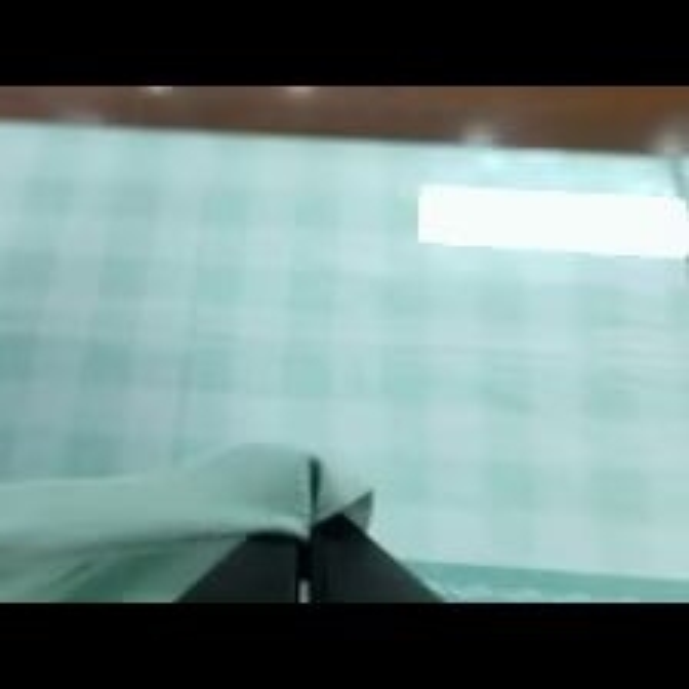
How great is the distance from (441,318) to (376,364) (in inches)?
2.72

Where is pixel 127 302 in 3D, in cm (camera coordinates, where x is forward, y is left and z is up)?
(59.3, 14.4, 6.7)

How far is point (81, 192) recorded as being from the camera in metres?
0.631

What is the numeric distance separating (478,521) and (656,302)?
0.811ft

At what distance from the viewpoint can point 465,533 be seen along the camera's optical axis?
51.6 centimetres

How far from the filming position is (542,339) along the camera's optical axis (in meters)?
0.577

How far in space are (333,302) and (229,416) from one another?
13.1 centimetres

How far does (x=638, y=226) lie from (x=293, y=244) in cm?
30.1

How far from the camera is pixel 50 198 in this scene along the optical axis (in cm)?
62.9

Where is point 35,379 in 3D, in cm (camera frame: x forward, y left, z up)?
(57.0, 21.3, 0.2)

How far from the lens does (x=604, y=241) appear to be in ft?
2.006

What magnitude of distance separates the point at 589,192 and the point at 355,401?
291 mm

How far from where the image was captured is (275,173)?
0.636 meters

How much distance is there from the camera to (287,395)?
1.836 feet

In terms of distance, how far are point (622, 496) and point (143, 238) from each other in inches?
17.38

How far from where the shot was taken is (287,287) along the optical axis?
59.5 cm

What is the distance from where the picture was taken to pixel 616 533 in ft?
1.706

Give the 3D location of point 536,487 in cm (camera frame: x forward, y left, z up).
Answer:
(53.0, -17.9, -7.9)
